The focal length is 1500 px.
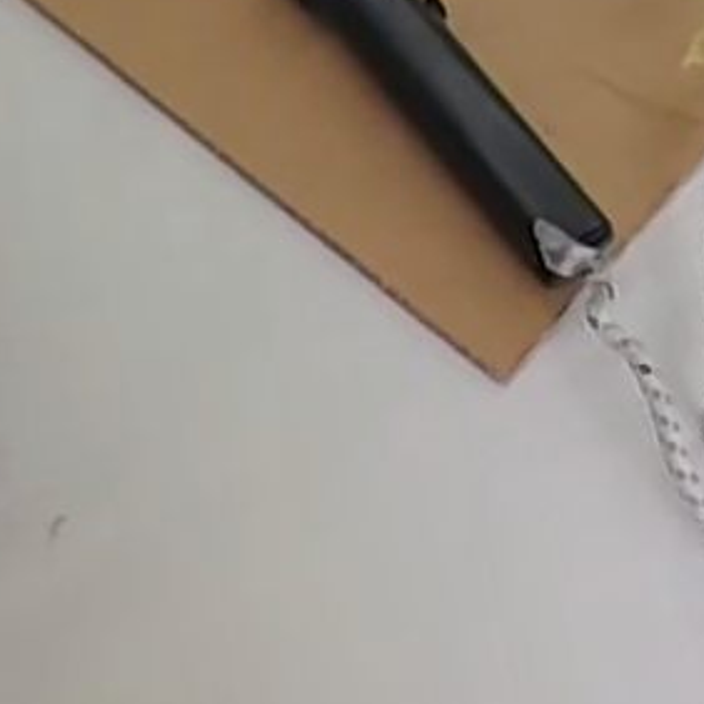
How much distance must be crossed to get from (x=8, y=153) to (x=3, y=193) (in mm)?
17

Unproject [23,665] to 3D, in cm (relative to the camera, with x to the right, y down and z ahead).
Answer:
(-9.7, 9.3, 44.1)

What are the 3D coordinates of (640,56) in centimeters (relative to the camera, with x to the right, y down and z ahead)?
(10.6, -11.0, 55.7)

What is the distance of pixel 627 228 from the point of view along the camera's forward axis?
1.761 ft

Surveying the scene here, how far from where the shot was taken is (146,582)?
457 millimetres

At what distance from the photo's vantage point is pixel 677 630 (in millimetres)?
473

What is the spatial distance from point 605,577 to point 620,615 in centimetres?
1.2

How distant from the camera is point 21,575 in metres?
0.447

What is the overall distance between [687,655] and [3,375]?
229 mm

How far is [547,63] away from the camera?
56.2cm

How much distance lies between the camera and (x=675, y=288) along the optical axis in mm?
516

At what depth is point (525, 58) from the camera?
1.854ft

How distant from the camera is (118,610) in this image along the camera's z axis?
45.3 centimetres

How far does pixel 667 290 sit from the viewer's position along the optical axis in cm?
51.8

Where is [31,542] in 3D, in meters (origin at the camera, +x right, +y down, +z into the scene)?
(-0.097, 0.058, 0.450)
